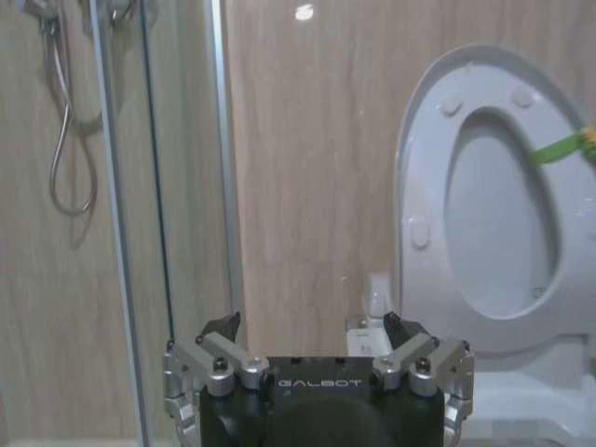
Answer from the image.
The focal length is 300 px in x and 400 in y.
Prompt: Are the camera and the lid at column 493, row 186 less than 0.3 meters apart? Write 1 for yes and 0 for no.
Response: 0

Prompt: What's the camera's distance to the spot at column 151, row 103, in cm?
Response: 51.0 centimeters.

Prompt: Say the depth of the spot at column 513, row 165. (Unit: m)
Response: 0.605 meters.

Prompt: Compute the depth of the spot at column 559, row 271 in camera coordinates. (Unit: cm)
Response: 53.3 centimeters.

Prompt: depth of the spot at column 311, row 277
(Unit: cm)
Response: 89.7 centimeters.

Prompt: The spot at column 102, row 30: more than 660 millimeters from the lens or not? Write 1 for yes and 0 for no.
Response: 0

